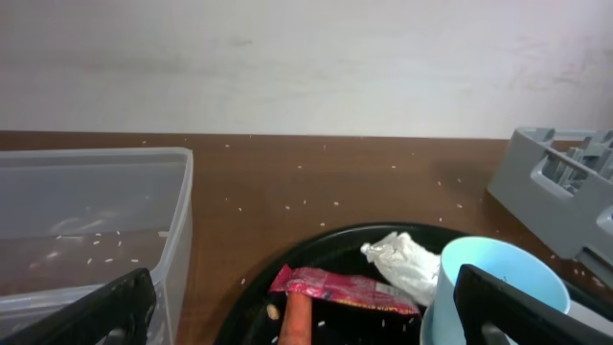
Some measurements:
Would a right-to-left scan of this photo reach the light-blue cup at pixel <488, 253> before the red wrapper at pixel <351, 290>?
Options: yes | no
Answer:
yes
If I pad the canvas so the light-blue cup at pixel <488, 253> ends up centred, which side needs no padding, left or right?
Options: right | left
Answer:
left
